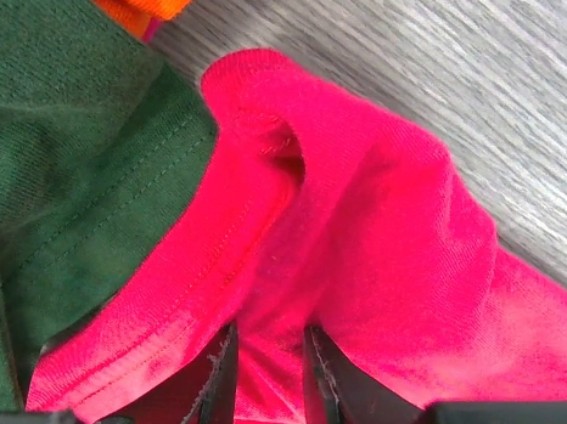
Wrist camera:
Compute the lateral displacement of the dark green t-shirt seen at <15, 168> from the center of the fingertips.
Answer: left 53 mm
